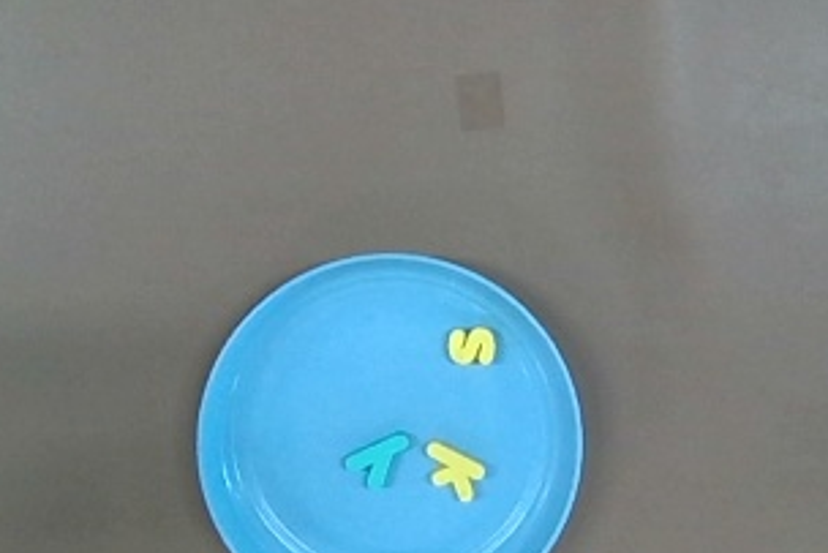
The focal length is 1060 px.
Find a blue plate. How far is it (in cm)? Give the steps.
Pixel: (311, 374)
Opposite edges: (197, 445), (584, 445)
Size in the image = 584 − 197 = 387 px
Real size ≈ 20.0 cm
Depth = focal length × real size ÷ size in the image = 1060 × 20.0 ÷ 387 = 54.8 cm
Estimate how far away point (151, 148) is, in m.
0.56
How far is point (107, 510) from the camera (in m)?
0.57
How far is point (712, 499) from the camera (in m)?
0.57
